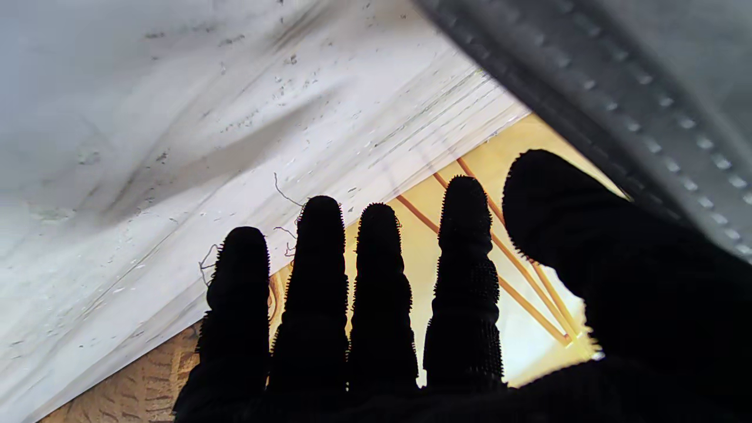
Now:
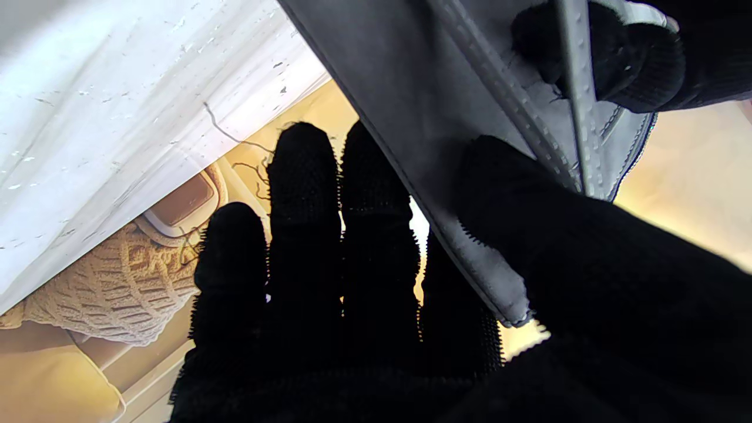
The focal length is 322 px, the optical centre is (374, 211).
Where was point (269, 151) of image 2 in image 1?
hidden
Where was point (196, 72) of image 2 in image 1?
[289, 197]
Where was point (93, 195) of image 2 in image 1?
[172, 299]
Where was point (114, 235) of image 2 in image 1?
[171, 339]
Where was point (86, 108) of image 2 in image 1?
[199, 226]
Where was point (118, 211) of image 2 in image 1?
[184, 315]
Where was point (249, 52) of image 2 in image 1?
[334, 181]
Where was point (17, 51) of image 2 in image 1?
[173, 183]
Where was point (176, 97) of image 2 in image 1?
[267, 217]
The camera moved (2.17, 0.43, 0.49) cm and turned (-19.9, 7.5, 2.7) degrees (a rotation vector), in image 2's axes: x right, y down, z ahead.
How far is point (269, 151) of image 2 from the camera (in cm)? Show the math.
Same point in image 1: hidden, so can't triangulate
Depth by eye ~ 50.3 cm
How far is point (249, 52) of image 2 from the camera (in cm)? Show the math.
Same point in image 1: (334, 181)
Lens distortion: small
Corrected for the turn = (334, 181) rotated by (19.9, -7.5, -2.7) degrees = (279, 60)
Disparity in x = 279 - 249 = 30 px
Pixels from centre = 279 - 374 = -95 px
Depth = (focal length * move right - pixels from centre * move ahead) / disparity = (322 * 2.17 - (-95) * 0.49) / 30 = (698.74 - (-46.55)) / 30 = 745.29 / 30 = 24.8 cm
